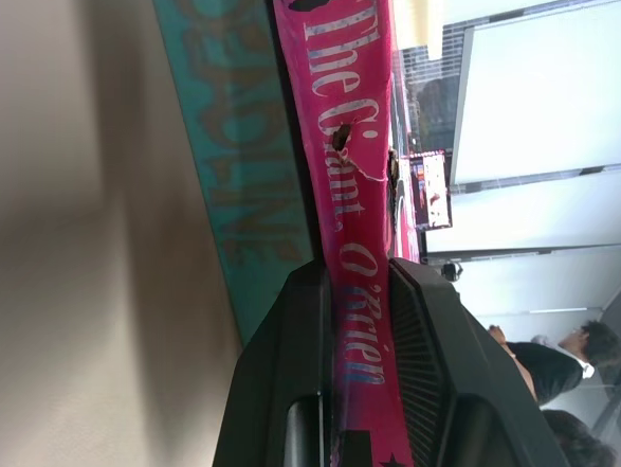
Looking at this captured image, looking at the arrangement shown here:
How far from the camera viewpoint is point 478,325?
2.84 inches

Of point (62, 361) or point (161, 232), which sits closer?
point (62, 361)

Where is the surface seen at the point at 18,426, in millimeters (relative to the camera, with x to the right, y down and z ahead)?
(-52, 34, 73)

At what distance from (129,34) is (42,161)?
44 millimetres

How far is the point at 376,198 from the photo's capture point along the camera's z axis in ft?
0.29

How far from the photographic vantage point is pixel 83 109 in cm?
9.3

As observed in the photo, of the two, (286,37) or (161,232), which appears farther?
(161,232)

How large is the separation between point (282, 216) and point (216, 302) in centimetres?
3.5

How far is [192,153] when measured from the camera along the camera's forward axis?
12.0 centimetres

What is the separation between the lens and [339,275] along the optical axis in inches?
3.76

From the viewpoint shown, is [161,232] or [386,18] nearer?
[386,18]

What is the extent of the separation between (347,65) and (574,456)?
3.605 ft

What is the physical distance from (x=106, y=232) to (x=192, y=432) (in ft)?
0.21

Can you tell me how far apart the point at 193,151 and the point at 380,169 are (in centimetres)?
5.8

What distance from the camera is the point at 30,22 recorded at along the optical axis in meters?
0.08

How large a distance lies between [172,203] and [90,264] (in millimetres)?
29

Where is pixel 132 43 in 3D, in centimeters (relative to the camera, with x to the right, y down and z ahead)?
(-4.5, -4.8, 10.6)

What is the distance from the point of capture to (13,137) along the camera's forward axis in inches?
3.04

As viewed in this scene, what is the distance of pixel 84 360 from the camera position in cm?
8.7

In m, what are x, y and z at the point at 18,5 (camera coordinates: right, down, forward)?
(-0.056, -0.044, 0.081)

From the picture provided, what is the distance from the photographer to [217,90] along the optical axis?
11.2cm
